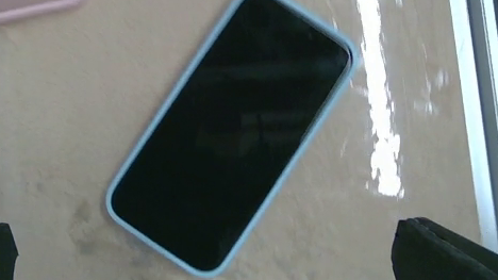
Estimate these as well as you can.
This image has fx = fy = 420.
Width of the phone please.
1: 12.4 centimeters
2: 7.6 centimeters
2
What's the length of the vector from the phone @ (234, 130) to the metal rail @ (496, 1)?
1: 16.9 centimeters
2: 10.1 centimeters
1
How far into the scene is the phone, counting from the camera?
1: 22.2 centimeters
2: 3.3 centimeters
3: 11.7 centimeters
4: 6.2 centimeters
1
